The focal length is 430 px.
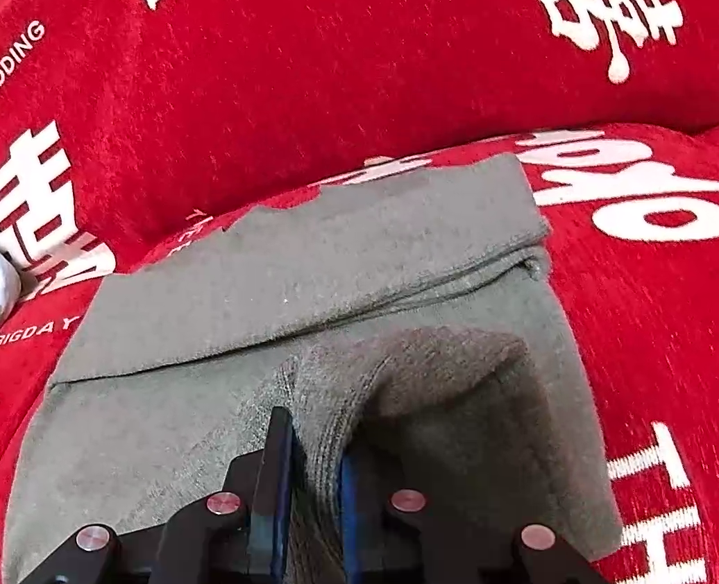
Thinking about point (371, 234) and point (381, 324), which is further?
point (371, 234)

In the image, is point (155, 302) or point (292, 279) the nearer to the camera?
point (292, 279)

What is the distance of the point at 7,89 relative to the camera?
475 millimetres

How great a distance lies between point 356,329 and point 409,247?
0.255ft

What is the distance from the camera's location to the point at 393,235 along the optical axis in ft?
1.022

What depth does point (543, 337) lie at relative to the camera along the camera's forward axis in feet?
0.635

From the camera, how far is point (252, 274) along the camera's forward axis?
34.1 centimetres

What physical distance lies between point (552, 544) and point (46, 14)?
2.506ft

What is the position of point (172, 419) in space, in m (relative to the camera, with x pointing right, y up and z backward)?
(-0.114, -0.078, -0.237)

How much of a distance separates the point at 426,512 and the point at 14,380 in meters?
0.563

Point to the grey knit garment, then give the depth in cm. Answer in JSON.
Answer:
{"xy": [323, 284], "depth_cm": 29.4}

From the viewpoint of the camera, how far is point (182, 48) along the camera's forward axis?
0.405 m

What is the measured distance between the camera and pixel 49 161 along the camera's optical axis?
519 mm

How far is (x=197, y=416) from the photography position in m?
0.233

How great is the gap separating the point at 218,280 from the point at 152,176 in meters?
0.240

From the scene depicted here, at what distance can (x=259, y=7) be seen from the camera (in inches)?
14.75

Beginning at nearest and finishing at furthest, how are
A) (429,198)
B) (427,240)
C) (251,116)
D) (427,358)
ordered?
(427,358) < (427,240) < (429,198) < (251,116)

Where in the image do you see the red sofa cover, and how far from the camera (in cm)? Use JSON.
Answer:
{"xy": [392, 48], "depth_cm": 37.7}

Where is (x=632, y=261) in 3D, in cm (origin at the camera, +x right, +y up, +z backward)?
(16.7, 2.0, -22.2)
